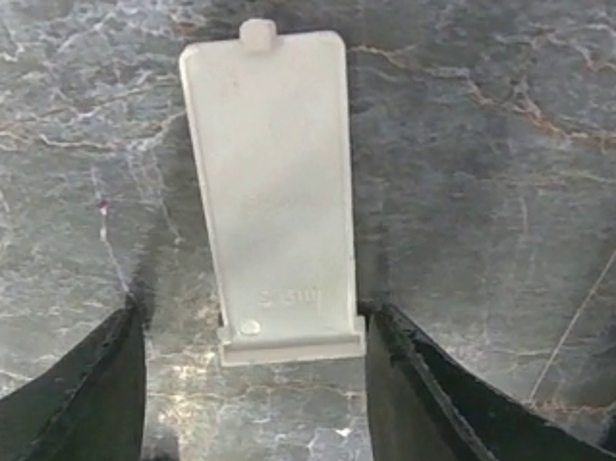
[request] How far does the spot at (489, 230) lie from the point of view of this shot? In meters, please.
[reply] Close to 0.142m.
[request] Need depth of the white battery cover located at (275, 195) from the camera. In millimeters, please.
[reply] 134mm, roughly.
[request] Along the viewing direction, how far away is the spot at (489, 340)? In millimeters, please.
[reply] About 157mm.
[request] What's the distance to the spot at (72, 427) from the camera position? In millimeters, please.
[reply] 91mm, roughly.
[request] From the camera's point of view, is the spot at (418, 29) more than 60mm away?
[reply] yep
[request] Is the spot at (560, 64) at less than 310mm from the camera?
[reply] yep
